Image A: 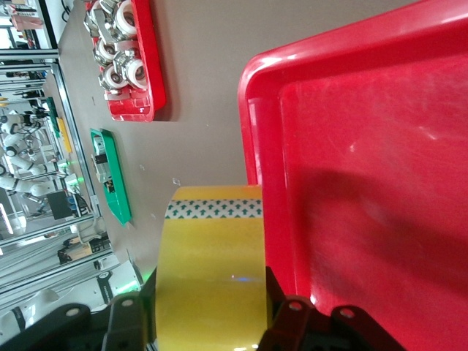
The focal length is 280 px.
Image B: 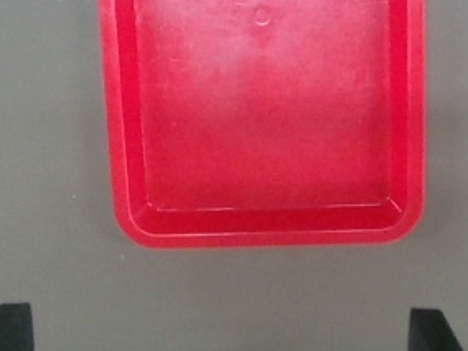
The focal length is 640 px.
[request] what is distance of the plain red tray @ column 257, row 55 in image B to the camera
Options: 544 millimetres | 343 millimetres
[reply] 544 millimetres
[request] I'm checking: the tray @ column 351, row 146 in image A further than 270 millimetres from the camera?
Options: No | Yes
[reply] No
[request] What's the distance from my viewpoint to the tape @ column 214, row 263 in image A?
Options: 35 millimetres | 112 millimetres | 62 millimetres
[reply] 112 millimetres
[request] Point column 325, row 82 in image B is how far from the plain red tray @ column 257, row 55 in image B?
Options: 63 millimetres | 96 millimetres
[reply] 63 millimetres
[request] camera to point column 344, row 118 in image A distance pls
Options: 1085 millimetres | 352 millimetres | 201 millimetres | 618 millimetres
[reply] 201 millimetres
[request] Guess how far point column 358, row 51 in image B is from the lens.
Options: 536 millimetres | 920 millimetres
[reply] 536 millimetres
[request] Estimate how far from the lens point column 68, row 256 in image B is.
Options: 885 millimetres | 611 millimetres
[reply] 611 millimetres
